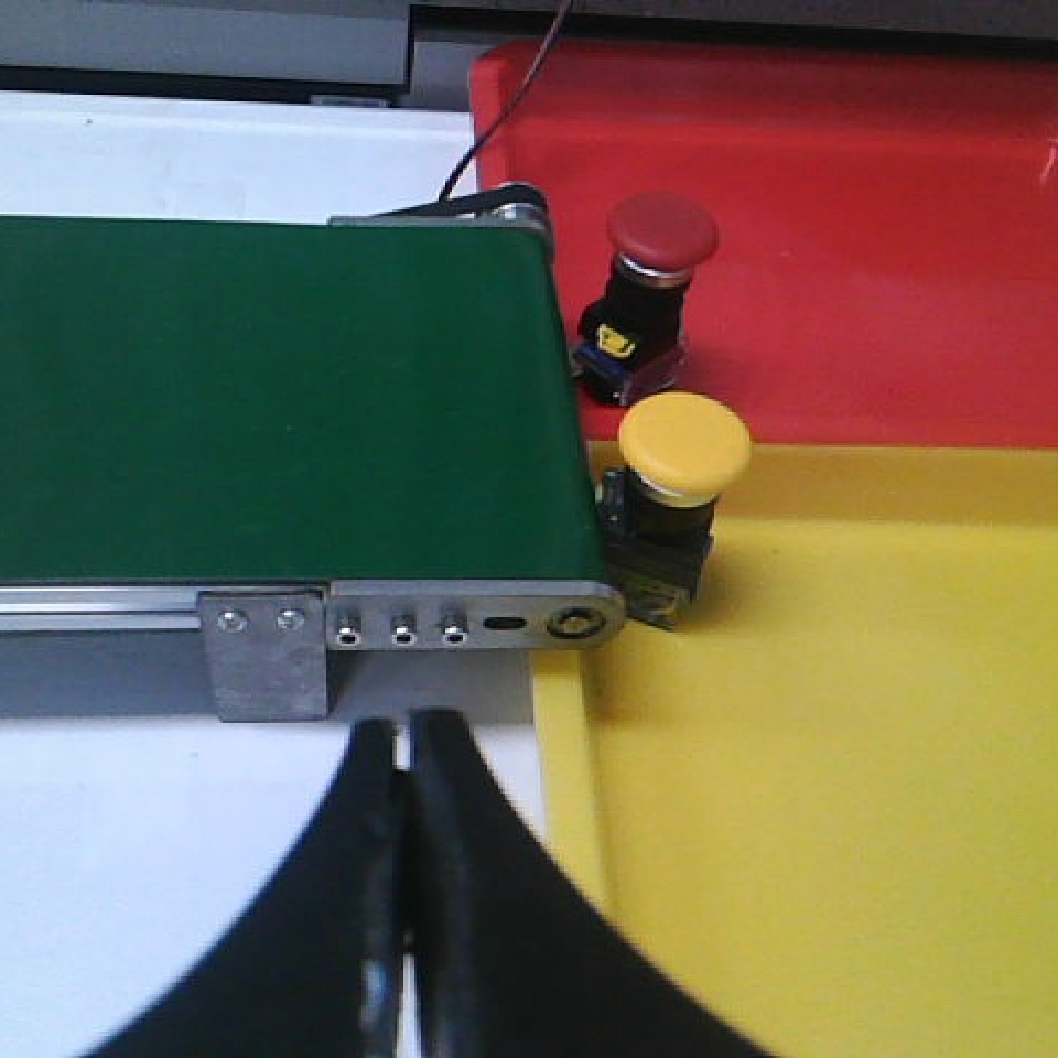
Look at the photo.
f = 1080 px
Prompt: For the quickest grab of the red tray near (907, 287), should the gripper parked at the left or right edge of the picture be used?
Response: Right.

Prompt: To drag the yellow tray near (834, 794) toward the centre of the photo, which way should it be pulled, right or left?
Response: Left.

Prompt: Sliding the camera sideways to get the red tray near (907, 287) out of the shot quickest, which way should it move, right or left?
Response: Left.

